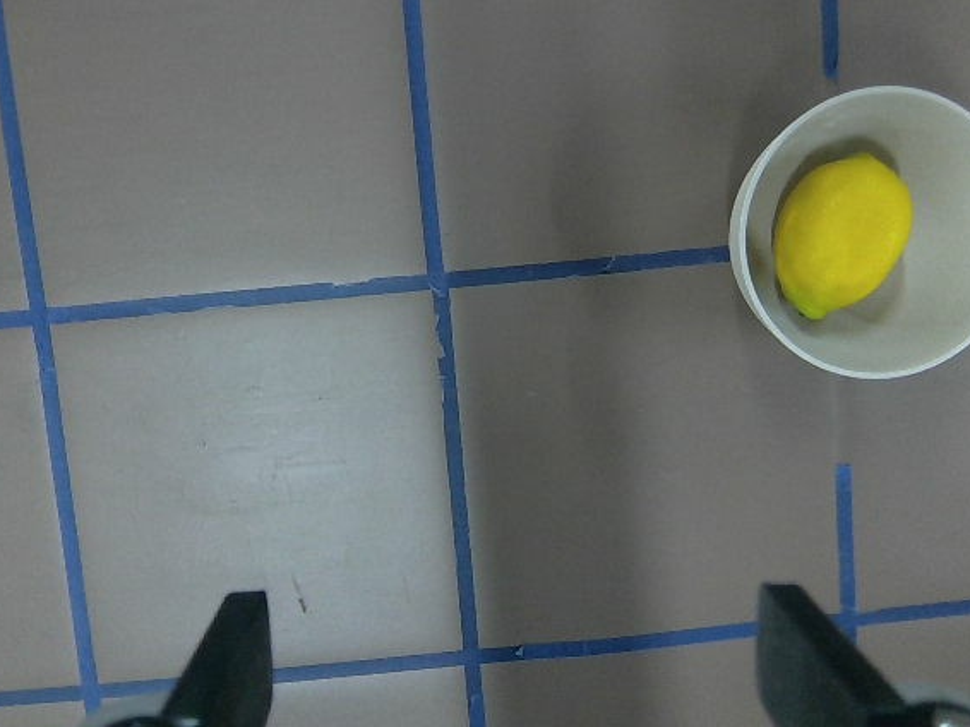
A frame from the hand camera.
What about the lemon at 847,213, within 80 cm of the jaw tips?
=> yes
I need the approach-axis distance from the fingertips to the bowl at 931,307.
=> around 30.3 cm
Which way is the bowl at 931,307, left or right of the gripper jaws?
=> right
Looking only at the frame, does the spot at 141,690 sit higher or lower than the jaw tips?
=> lower
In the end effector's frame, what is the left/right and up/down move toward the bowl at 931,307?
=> right 26.4 cm and up 3.0 cm
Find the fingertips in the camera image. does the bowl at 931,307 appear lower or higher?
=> higher
